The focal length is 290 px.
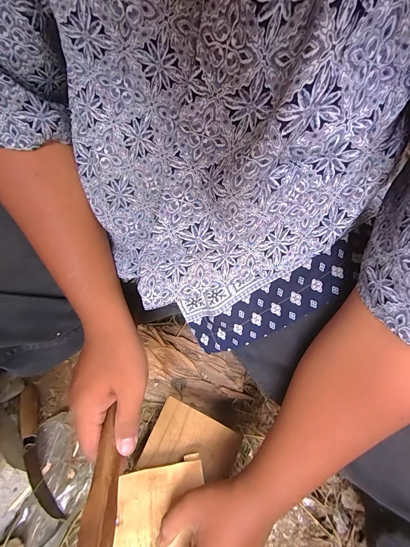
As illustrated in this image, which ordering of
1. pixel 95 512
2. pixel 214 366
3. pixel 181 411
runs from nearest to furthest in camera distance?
pixel 95 512, pixel 181 411, pixel 214 366

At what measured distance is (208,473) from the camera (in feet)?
1.23

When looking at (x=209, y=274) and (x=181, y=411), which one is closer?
(x=209, y=274)

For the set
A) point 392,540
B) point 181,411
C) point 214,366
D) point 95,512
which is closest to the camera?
point 95,512

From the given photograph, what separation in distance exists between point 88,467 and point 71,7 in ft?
1.71

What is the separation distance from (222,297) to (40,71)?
0.816 feet

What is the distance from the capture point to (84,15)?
171mm

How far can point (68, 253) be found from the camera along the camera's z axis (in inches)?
10.41

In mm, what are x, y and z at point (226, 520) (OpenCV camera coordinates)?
(20, 236, 278)

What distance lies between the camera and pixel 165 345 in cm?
49.9

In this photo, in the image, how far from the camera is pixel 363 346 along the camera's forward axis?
0.716 feet

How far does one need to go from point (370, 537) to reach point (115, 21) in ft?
1.64

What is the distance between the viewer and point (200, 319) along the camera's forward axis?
1.105 ft

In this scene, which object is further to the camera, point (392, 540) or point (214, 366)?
point (214, 366)

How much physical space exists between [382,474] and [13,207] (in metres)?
0.42

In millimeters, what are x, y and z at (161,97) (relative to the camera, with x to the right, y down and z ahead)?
(-31, -125, 206)

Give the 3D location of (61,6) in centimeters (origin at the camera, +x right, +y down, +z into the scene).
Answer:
(-8.3, -15.5, 16.9)

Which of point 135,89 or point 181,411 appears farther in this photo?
point 181,411

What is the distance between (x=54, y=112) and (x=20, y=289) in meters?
0.18

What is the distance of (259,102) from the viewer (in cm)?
17.4

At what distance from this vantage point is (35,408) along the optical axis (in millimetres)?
476

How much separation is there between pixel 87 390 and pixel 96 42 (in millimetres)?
268

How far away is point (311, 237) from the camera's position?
25.3cm
